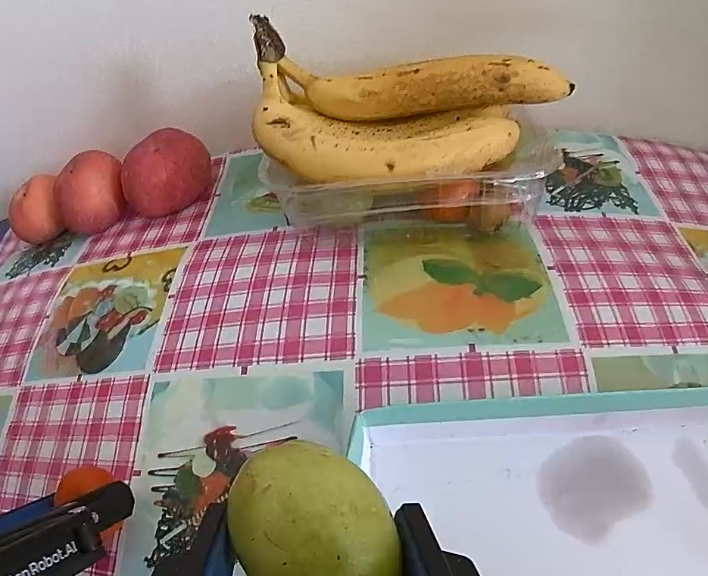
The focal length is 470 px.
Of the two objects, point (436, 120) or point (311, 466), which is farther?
point (436, 120)

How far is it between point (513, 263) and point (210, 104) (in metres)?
0.302

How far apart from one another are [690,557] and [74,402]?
1.191ft

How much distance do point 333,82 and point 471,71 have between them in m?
0.088

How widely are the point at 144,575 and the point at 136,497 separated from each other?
1.74 inches

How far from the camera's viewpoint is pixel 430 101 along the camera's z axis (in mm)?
286

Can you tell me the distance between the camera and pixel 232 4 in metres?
0.335

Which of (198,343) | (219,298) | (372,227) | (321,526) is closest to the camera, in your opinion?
(321,526)

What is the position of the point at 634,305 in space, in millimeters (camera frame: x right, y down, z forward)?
(168, 1, 243)

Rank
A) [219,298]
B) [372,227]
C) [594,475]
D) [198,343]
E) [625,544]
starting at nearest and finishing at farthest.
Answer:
[625,544] → [594,475] → [198,343] → [219,298] → [372,227]

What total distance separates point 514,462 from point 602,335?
9.3cm

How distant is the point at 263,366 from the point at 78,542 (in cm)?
14.7

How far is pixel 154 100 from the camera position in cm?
39.5

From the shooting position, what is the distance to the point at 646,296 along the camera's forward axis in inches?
9.68

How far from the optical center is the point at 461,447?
0.203 m

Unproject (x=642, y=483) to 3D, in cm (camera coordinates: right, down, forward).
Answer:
(14.1, 8.2, 17.7)

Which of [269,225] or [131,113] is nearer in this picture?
[269,225]

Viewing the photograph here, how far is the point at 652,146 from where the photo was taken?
0.366 meters

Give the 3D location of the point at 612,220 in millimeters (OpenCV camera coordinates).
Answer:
(191, -59, 307)

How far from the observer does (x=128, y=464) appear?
223mm

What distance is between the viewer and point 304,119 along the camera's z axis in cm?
27.8

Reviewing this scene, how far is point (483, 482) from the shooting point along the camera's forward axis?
19.0 centimetres

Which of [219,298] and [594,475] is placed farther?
[219,298]
